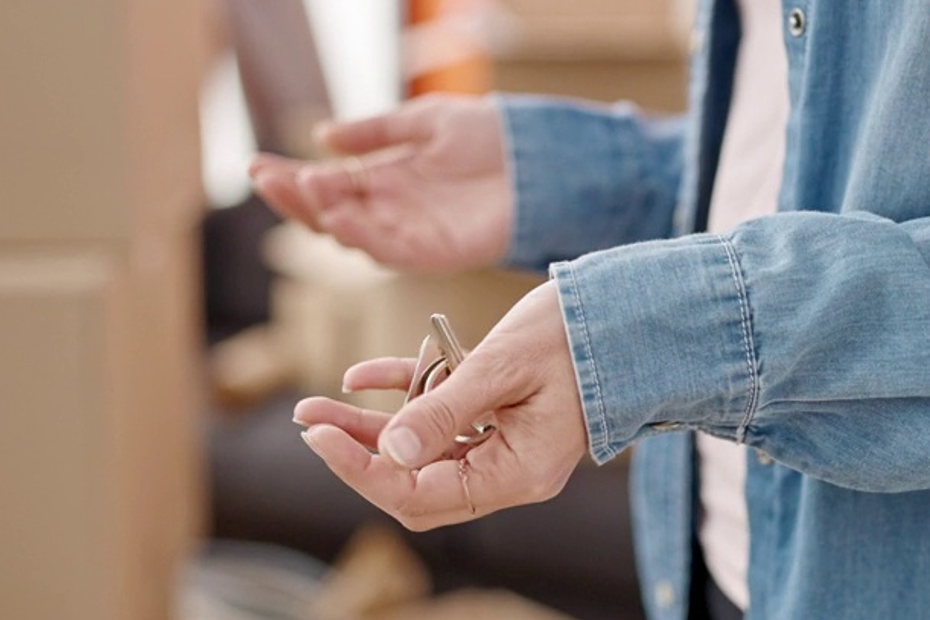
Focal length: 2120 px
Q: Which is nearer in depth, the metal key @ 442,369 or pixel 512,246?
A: the metal key @ 442,369
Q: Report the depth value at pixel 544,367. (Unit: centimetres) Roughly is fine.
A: 89 cm
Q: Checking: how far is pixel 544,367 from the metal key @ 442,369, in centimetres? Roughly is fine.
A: 6 cm
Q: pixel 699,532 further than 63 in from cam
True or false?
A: false
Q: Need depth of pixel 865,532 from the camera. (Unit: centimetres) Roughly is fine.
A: 101 cm
